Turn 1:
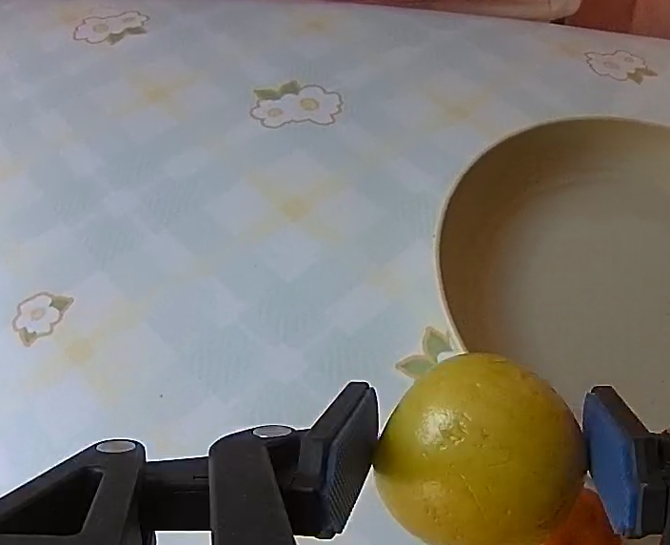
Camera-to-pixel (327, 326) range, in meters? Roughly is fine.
0.26
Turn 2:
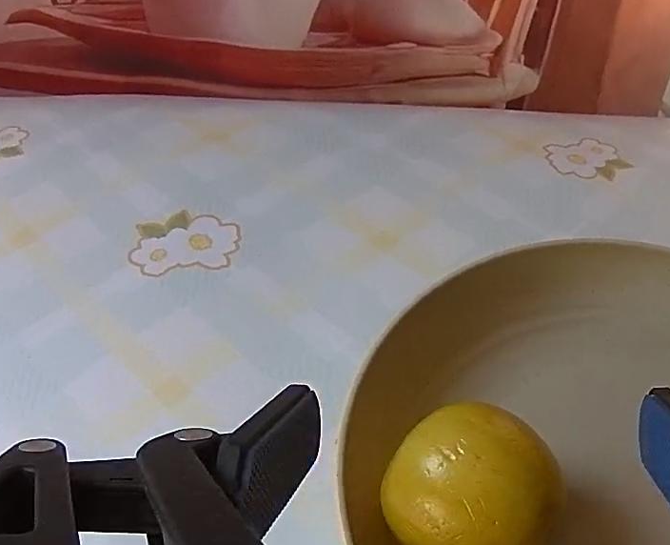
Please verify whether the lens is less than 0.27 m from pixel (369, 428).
yep
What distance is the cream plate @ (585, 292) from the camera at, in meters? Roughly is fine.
0.25
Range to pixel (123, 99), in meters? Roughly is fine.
0.37
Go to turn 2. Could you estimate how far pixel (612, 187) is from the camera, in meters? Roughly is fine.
0.32
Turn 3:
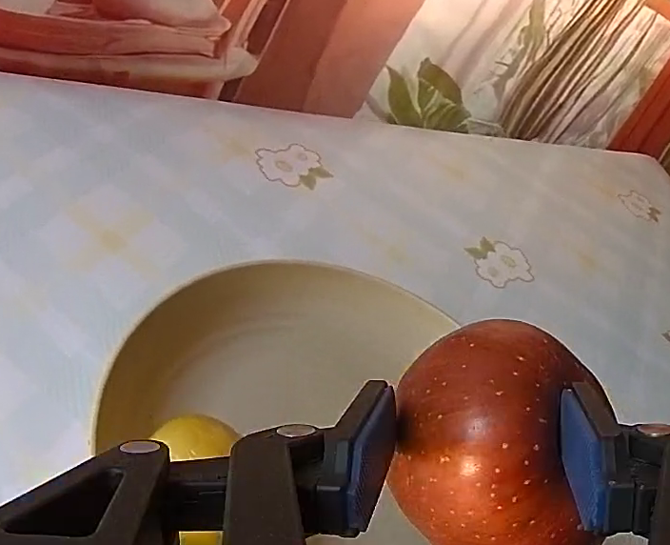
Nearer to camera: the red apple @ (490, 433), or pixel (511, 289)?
red apple @ (490, 433)
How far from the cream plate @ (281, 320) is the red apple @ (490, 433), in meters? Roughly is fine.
0.18
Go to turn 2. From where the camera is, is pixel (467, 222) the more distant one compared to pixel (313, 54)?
nope
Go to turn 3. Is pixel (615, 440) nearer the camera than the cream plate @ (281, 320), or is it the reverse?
pixel (615, 440)
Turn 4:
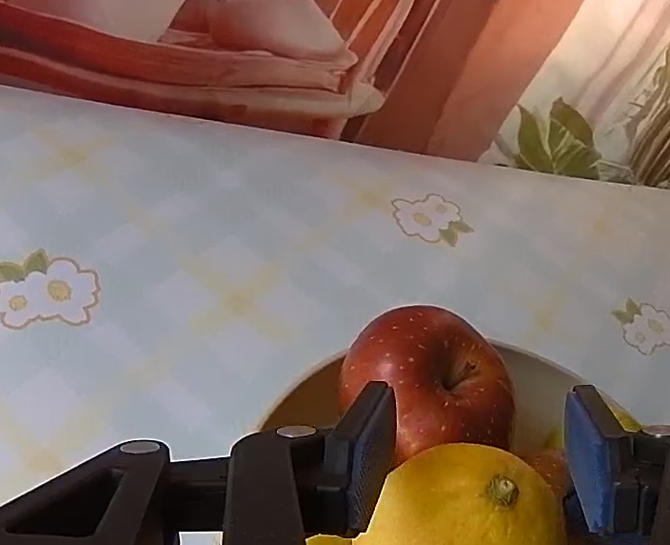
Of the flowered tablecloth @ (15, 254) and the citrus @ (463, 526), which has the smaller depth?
citrus
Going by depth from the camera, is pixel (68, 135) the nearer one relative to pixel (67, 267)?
nope
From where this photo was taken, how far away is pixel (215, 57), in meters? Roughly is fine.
0.44
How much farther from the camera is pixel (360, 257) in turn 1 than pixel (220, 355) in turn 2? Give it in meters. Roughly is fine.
0.04
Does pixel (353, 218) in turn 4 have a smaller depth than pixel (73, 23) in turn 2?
yep
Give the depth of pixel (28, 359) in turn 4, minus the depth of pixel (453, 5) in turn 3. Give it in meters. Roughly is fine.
-0.29
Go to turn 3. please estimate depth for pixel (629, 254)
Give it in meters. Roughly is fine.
0.49
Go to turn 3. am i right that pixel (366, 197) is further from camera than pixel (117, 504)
yep
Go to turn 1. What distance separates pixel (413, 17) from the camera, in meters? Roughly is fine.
0.42
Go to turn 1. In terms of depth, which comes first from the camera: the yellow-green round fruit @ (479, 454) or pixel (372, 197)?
yellow-green round fruit @ (479, 454)
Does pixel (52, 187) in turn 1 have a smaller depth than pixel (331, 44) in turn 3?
yep
